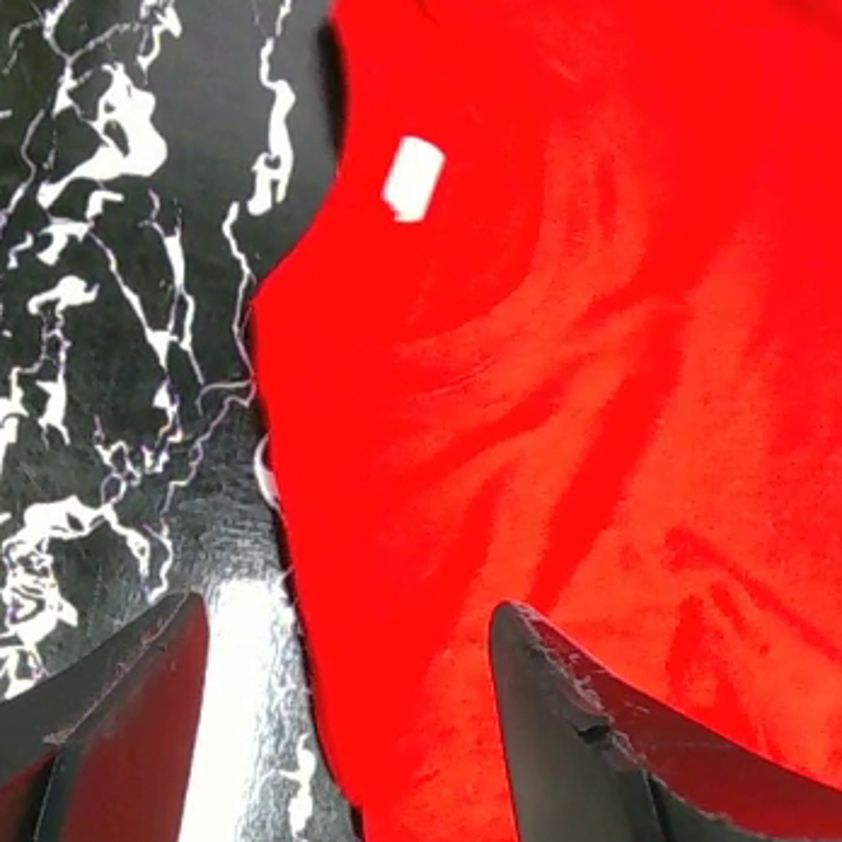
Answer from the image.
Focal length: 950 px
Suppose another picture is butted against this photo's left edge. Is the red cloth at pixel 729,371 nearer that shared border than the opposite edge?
no
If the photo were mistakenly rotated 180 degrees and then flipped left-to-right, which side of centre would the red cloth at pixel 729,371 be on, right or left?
right
